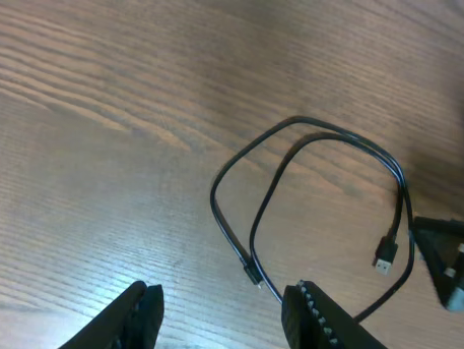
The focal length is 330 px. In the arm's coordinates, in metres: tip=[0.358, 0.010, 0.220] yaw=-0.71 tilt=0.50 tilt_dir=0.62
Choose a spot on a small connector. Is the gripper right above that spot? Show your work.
Small connector: at (388, 247)
Going straight down, the gripper lands at: (193, 224)
Offset right in the picture ≈ 0.199 m
Offset up in the picture ≈ -0.023 m
Picture right, in the arm's axes = (cos(yaw), sin(yaw)) = (cos(-0.71), sin(-0.71)) = (0.758, -0.652)
Picture up, in the arm's axes = (-sin(yaw), cos(yaw)) = (0.652, 0.758)
Move = offset right × picture right + offset up × picture up = 0.199 × (0.758, -0.652) + (-0.023) × (0.652, 0.758) = (0.136, -0.147) m
Goal = tip + move = (0.358, 0.010) + (0.136, -0.147) = (0.494, -0.137) m
Distance to move = √(0.136² + (-0.147)²) = 0.200 m
Lined up (within 0.02 m)? 0.200 ≥ 0.02, so no
